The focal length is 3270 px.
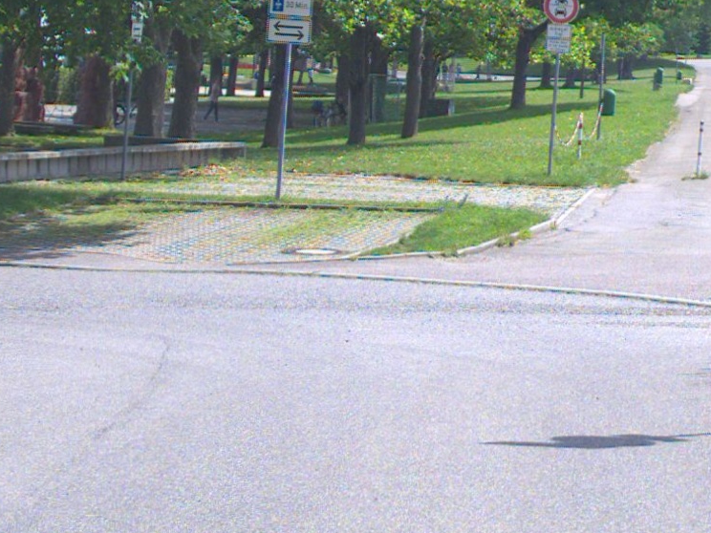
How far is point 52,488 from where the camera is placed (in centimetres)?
1366

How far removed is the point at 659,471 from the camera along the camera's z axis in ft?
46.2

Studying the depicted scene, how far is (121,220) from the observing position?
40.0 metres

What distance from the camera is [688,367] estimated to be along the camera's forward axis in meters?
20.1

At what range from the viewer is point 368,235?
3905cm

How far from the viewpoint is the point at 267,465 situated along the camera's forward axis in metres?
14.5

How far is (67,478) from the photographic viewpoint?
14004 millimetres

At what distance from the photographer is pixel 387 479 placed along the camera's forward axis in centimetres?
1390
